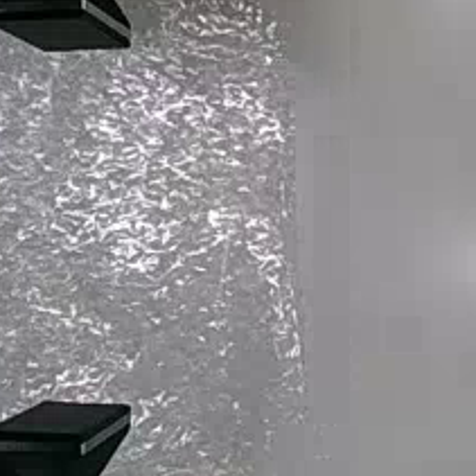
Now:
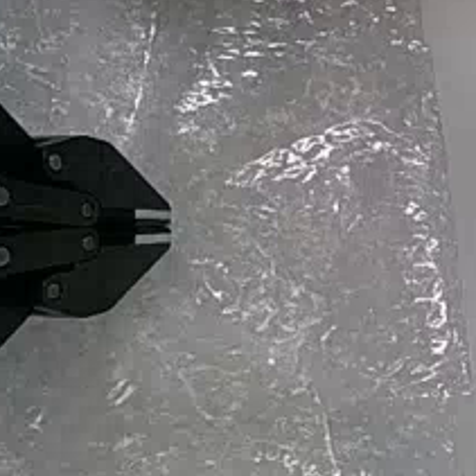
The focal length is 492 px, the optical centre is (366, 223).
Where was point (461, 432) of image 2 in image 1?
[315, 371]
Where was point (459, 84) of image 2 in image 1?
[346, 95]
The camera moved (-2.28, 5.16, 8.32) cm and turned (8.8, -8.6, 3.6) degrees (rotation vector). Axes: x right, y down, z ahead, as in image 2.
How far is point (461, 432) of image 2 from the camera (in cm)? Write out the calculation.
Same point in image 1: (315, 371)
Lens distortion: small
With the camera's turn undone = (315, 371) rotated by (-8.8, 8.6, -3.6) degrees = (401, 458)
Parallax in x = 401 − 461 = -60 px
Pixels from centre = 401 − 366 = 35 px
Depth = (focal length × move right − pixels from centre × move ahead) ÷ parallax = (492 × (-2.28) − 35 × 8.32) ÷ (-60) = (-1121.76 − 291.2) ÷ (-60) = -1412.96 ÷ (-60) = 23.5 cm
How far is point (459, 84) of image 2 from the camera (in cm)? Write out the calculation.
Same point in image 1: (346, 95)
Lens distortion: small
With the camera's turn undone = (346, 95) rotated by (-8.8, 8.6, -3.6) degrees = (414, 172)
Parallax in y = 172 − 84 = 88 px
Pixels from centre = 172 − 223 = -51 px
Depth = (focal length × move down − pixels from centre × move ahead) ÷ parallax = (492 × 5.16 − (-51) × 8.32) ÷ 88 = (2538.72 − (-424.32)) ÷ 88 = 2963.04 ÷ 88 = 33.7 cm
